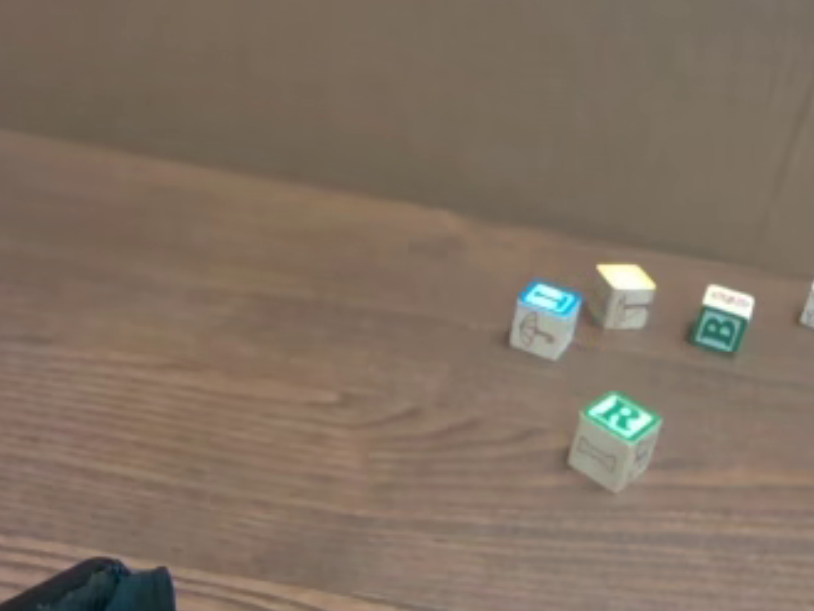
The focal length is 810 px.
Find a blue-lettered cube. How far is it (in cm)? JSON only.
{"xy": [545, 305], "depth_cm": 45.0}
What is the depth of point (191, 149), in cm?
63.5
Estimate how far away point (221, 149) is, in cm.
63.1
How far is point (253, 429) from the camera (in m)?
0.366
